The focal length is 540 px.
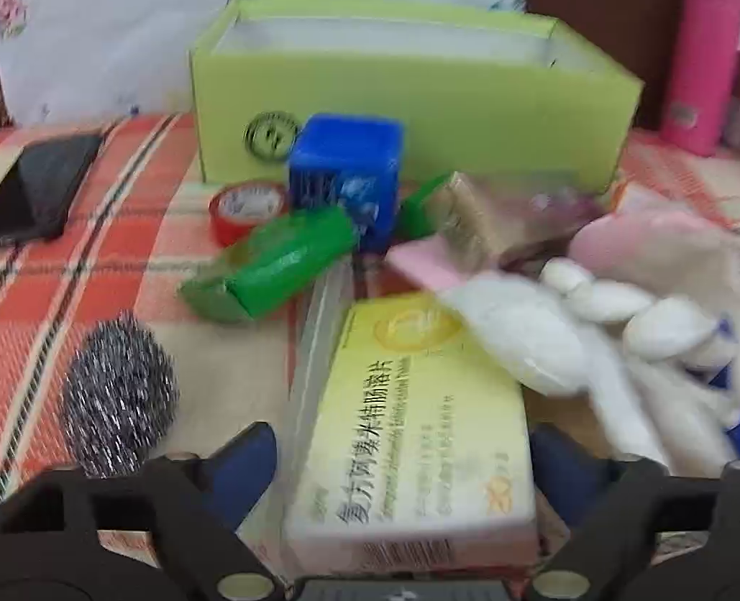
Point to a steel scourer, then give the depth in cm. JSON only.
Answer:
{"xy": [119, 390], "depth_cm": 16.7}

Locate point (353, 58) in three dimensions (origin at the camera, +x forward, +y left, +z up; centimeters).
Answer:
(27.6, 1.0, 13.4)

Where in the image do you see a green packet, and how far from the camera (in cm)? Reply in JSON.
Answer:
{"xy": [273, 268], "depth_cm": 22.8}

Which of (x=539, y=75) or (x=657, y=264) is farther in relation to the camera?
(x=539, y=75)

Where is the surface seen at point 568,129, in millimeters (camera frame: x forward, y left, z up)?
(313, -126, 110)

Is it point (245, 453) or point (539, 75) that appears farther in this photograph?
point (539, 75)

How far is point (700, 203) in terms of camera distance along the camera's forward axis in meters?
0.367

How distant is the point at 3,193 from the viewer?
1.003ft

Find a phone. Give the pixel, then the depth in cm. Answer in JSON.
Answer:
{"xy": [36, 189], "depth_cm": 31.0}

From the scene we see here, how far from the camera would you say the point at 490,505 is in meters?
0.116

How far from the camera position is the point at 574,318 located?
0.179 m

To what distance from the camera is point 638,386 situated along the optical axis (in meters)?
0.166

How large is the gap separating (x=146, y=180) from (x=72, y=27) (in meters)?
0.199

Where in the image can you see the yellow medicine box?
(410,426)

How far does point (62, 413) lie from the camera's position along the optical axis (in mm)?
163

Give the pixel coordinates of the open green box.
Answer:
[410,124]

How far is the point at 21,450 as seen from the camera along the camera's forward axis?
0.589 ft

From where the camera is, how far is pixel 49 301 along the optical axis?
0.244 m

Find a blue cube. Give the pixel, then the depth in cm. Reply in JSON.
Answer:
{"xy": [346, 182], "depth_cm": 25.7}

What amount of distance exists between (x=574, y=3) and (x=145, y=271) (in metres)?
0.416

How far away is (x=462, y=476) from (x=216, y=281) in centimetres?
14.5

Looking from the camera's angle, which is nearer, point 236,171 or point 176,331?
point 176,331

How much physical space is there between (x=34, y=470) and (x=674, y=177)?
0.475m
